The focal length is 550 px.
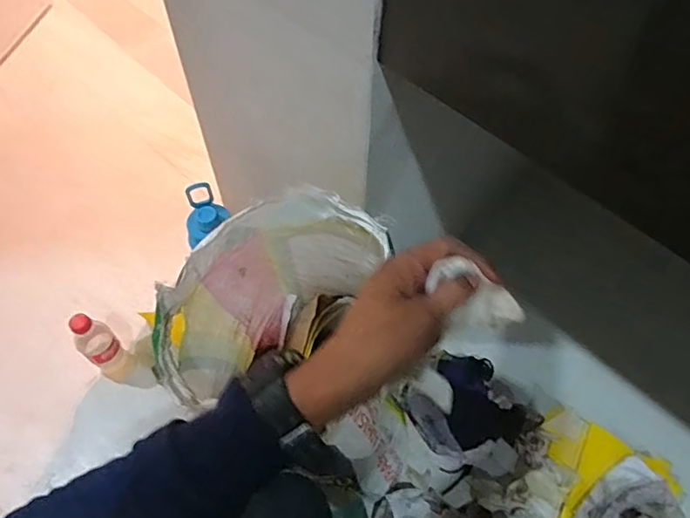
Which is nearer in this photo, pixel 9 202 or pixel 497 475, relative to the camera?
pixel 497 475

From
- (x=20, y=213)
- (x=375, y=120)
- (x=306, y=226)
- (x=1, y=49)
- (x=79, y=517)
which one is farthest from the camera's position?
(x=1, y=49)

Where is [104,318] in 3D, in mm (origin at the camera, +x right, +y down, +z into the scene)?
(-446, 111, 1022)

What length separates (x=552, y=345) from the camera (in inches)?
39.72

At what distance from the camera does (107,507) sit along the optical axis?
1.132ft

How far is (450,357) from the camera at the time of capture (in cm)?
88.6

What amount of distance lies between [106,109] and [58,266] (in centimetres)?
41.5

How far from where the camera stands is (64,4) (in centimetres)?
161.2

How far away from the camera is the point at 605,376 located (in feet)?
3.205

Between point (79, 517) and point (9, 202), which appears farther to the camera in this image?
point (9, 202)

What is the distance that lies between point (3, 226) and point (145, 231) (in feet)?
0.964

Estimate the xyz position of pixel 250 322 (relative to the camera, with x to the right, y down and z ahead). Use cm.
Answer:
(-12.9, 8.6, 75.2)

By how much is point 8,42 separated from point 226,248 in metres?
1.187

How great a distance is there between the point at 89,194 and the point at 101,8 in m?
0.809

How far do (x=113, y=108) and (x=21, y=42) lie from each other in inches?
16.14

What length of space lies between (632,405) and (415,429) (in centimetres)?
38.1

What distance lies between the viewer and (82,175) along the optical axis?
1.199 meters

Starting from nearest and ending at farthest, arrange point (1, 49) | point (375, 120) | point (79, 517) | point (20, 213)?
point (79, 517), point (375, 120), point (20, 213), point (1, 49)

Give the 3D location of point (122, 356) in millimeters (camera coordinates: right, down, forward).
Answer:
(-385, 168, 952)

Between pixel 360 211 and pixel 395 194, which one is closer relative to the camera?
pixel 360 211

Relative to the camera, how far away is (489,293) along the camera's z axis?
15.53 inches

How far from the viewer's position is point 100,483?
350mm

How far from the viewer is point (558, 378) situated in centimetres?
99.8
